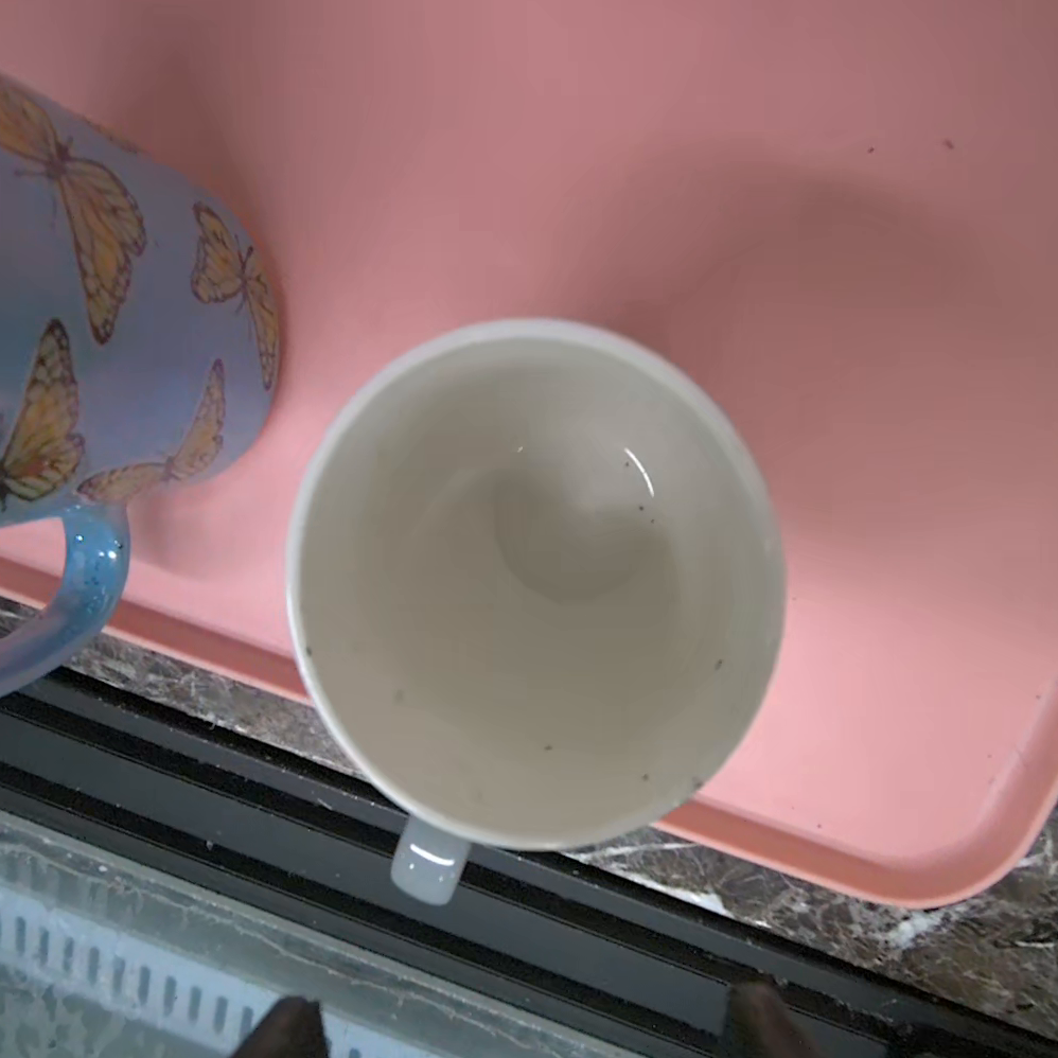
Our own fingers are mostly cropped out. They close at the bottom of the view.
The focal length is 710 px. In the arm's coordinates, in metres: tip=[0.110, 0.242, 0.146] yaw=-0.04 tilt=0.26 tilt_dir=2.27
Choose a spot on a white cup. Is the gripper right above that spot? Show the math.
White cup: at (533, 578)
Going straight down, the gripper lands at: (595, 673)
Error right in the image ~ -0.020 m
Error up in the image ~ 0.028 m
Image right, in the arm's axes = (cos(yaw), sin(yaw)) = (cos(-0.04), sin(-0.04)) = (0.999, -0.040)
Image up, in the arm's axes = (-sin(yaw), cos(yaw)) = (0.040, 0.999)
Move = error right * image right + error up * image up = -0.020 * (0.999, -0.040) + 0.028 * (0.040, 0.999) = (-0.019, 0.029) m
Target = tip + move = (0.110, 0.242) + (-0.019, 0.029) = (0.091, 0.271) m
Length of the move = sqrt((-0.019)**2 + 0.029**2) = 0.035 m
Lined up (within 0.02 m)? 0.035 >= 0.02, so no
